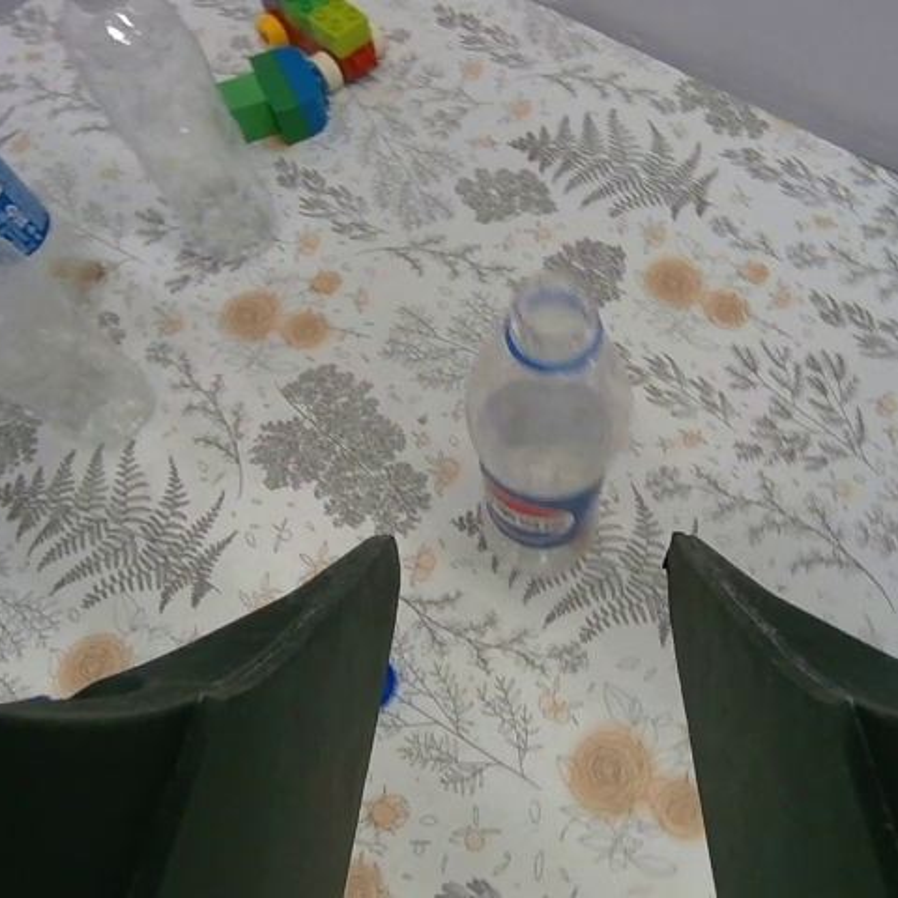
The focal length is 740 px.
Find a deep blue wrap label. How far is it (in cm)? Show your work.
Location: (535, 522)
Opposite edges: (486, 505), (592, 517)
Apparent size = √((592 - 486)² + (517 - 505)²) = 107 px
Physical size ≈ 5.0 cm
Distance = focal length × physical size / apparent size = 740 × 5.0 / 107 = 34.6 cm
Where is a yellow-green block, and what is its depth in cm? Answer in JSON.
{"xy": [333, 36], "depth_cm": 53.8}
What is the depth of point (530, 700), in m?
0.40
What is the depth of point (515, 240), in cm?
51.9
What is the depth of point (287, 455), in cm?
45.5
